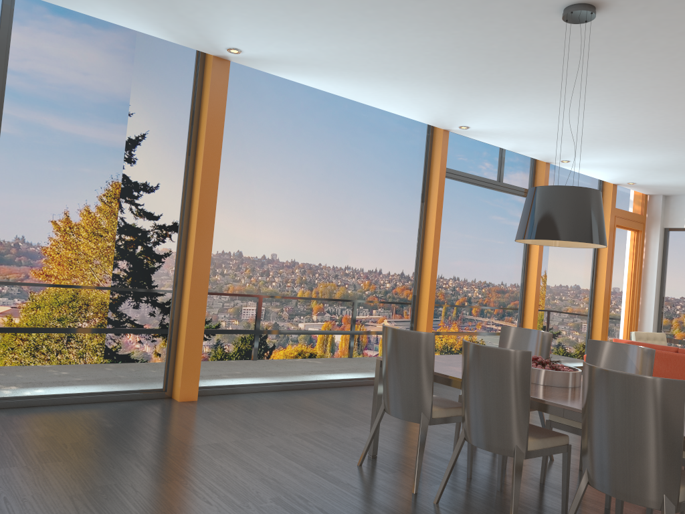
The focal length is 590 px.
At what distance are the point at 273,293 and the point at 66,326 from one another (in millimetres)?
1989

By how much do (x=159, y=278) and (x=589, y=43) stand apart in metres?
4.04

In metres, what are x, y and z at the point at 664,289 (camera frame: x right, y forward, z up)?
(5.72, 10.54, -0.67)

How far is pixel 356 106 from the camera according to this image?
6.70 metres

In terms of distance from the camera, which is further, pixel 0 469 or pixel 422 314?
pixel 422 314

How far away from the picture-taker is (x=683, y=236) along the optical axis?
34.0 ft

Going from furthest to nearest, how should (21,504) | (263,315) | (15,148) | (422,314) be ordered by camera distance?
(422,314), (263,315), (15,148), (21,504)

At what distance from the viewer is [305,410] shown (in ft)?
17.7

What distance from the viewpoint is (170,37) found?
5047 millimetres

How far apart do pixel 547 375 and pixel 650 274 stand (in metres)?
8.10

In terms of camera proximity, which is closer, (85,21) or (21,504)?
(21,504)

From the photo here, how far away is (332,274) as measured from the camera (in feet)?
21.6

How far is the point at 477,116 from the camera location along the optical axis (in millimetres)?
6600

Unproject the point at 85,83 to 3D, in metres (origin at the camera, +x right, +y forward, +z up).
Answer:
(-2.13, 4.92, 1.40)

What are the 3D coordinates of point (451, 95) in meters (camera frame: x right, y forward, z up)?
(1.10, 5.94, 1.57)

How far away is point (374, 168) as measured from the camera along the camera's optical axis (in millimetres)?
6899

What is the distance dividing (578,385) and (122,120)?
4.15 m

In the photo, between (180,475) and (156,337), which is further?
(156,337)

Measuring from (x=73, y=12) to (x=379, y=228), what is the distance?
12.4 ft

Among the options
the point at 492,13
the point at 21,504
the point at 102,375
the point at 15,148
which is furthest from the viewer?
the point at 102,375

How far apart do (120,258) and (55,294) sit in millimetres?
594

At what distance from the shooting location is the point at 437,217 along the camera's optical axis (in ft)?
23.9

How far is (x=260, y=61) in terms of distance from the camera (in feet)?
17.9
